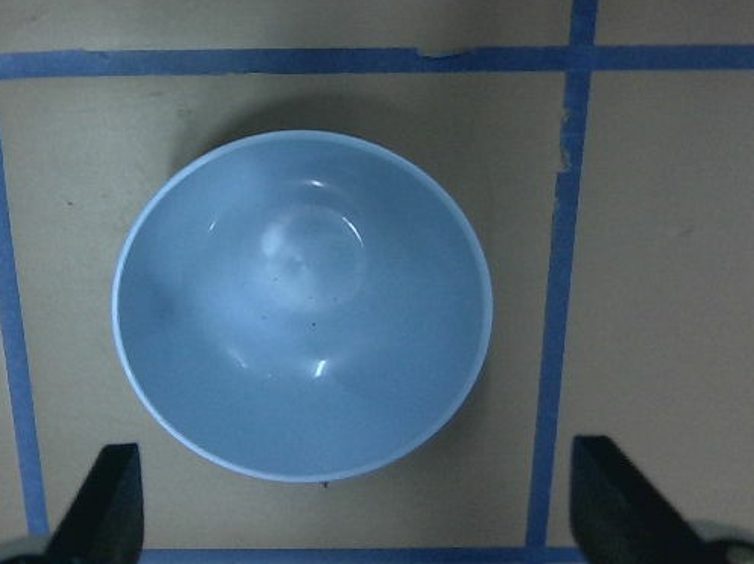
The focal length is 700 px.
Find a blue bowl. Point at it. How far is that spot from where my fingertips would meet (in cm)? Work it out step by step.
Where the fingertips would meet: pixel (351, 455), depth ≈ 16.0 cm
Blue bowl: pixel (301, 302), depth ≈ 30.6 cm
Ahead = object depth - fingertip depth = 30.6 - 16.0 = 14.6 cm
Right of the fingertips ≈ -1.1 cm
Down from the fingertips ≈ -1.4 cm
Distance = √(ahead² + right² + down²) = √(14.6² + (-1.1)² + (-1.4)²) = 14.7 cm
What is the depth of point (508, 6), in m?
0.272
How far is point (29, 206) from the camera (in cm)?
29.7
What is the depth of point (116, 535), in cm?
12.5
